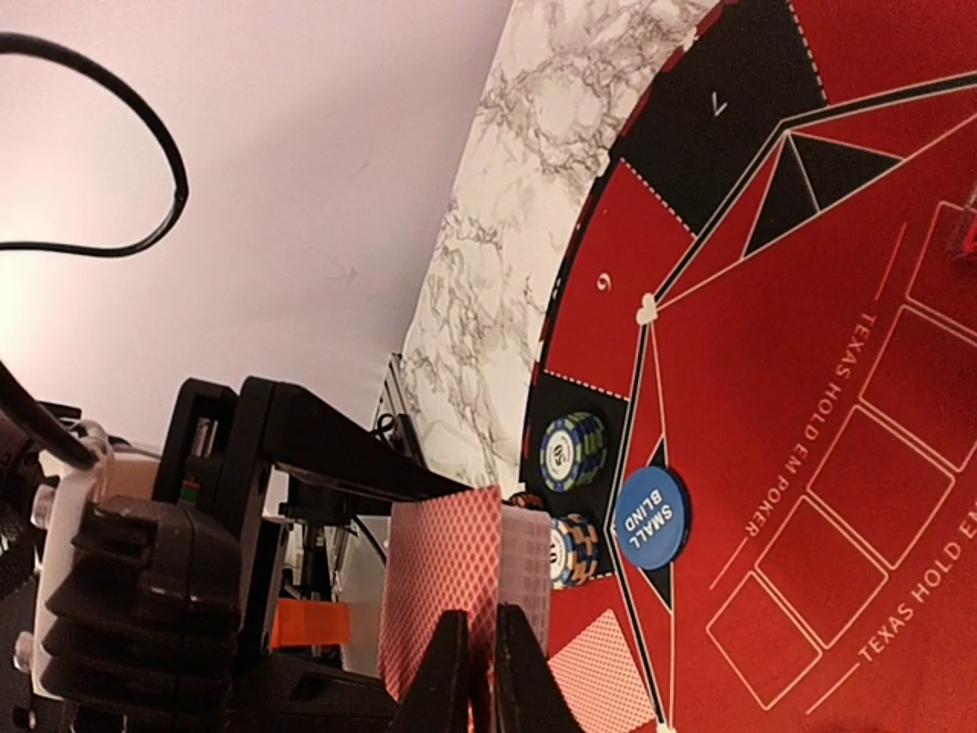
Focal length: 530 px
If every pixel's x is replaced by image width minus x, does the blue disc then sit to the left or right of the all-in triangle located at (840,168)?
Right.
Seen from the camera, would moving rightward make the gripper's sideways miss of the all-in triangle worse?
No.
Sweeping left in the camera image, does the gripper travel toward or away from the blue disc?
Away from.
